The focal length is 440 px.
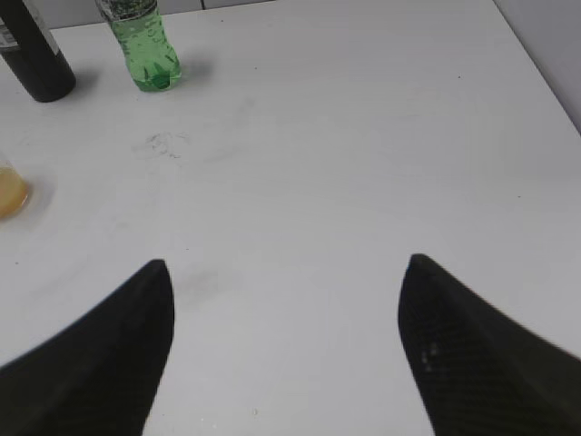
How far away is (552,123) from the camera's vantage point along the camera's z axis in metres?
0.449

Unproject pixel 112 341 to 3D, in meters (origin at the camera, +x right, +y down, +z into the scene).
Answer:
(-0.032, 0.025, 0.081)

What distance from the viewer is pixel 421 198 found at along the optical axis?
0.409m

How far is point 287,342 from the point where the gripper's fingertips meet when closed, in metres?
0.234

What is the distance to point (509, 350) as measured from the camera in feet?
0.253

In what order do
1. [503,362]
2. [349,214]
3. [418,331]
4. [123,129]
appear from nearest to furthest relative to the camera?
[503,362] → [418,331] → [349,214] → [123,129]

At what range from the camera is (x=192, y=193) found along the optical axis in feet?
1.441

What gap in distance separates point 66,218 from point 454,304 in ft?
1.398

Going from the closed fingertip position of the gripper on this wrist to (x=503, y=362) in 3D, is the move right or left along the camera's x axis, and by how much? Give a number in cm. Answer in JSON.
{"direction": "right", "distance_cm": 3.5}

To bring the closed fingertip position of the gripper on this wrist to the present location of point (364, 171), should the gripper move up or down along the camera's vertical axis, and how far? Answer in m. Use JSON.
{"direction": "up", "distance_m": 0.055}

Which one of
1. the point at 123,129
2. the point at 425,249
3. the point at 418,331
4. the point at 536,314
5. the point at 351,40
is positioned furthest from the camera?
the point at 351,40

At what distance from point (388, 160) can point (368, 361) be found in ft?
0.652

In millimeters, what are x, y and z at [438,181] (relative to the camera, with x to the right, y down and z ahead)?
(137, -19, 419)

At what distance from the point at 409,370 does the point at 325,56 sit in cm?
38.3

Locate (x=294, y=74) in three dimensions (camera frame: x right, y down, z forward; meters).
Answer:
(0.002, -0.152, 0.538)

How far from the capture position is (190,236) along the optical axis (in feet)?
1.337

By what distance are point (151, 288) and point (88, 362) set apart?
0.094ft

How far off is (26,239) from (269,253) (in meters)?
0.234

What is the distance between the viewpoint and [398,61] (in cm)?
53.3

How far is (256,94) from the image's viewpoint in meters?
0.523

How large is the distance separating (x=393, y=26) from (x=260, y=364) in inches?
17.73

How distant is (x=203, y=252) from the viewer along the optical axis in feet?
1.297

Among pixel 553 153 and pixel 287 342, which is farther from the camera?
pixel 553 153

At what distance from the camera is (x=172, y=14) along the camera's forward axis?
649 mm

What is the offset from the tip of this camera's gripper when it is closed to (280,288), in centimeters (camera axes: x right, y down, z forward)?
(-0.8, 4.7, 24.6)

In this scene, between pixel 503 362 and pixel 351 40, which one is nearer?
pixel 503 362
